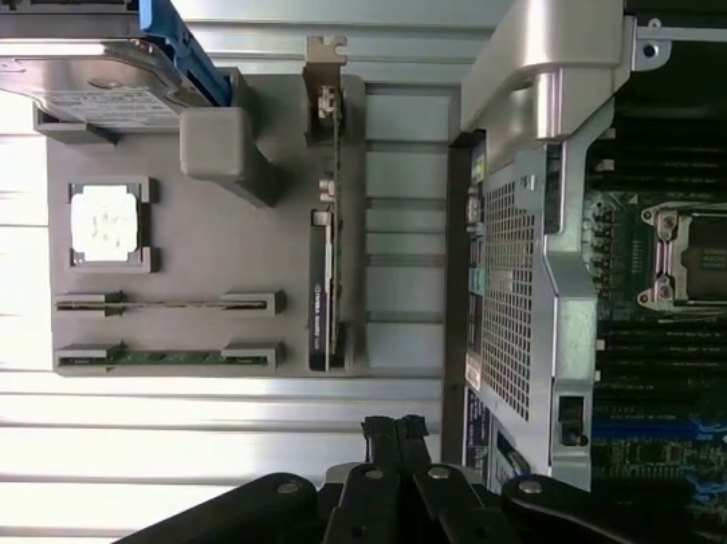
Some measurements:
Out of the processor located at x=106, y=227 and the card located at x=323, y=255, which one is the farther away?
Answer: processor
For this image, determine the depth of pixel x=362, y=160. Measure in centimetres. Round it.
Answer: 36
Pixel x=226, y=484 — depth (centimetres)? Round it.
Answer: 37
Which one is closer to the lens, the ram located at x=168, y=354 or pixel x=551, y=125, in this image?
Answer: pixel x=551, y=125
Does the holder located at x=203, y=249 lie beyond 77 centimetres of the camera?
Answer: No.
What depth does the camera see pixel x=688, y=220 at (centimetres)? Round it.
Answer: 35
